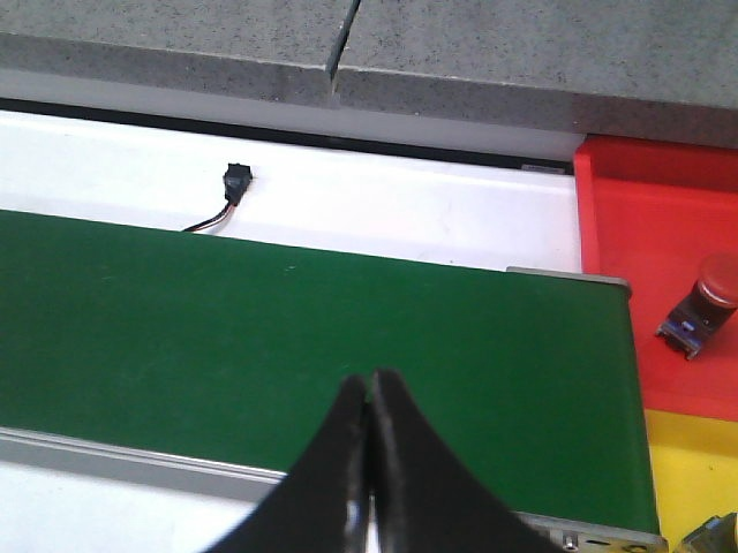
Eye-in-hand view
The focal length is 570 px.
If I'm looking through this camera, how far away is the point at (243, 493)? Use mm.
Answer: 329 mm
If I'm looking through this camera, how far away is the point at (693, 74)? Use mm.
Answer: 457 mm
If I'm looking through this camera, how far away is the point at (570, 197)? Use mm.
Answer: 504 mm
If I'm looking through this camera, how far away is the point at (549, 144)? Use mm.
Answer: 505 mm
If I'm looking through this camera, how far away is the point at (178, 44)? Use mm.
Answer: 481 mm
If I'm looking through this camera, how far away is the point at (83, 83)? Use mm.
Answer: 539 mm
